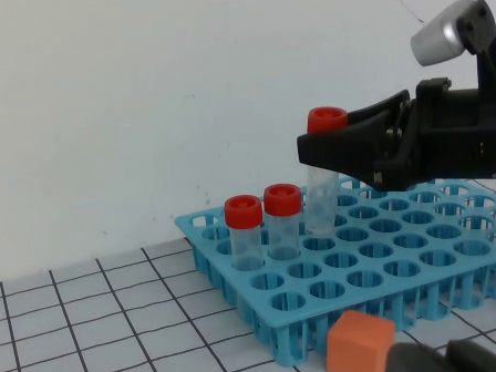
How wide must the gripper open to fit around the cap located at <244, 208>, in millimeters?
28 millimeters
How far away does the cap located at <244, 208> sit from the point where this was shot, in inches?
20.3 inches
